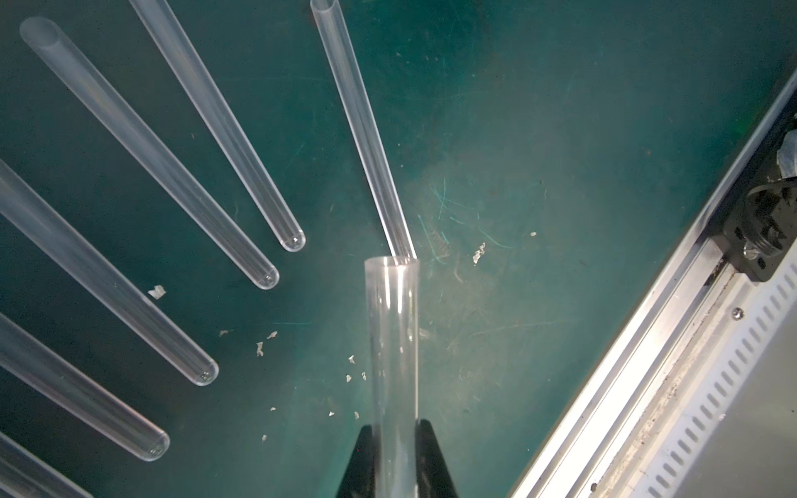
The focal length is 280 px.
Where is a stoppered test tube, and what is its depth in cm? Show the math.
Position in the image: (217, 229)
Edges: (139, 162), (161, 141)
Span in pixels = sqrt((161 - 139)^2 + (162 - 141)^2) = 30 px
Actual span: about 1.5 cm
Depth = focal length * actual span / span in pixels = 280 * 1.5 / 30 = 14.0 cm
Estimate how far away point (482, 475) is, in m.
0.195
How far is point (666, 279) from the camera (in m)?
0.216
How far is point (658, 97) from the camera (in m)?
0.204
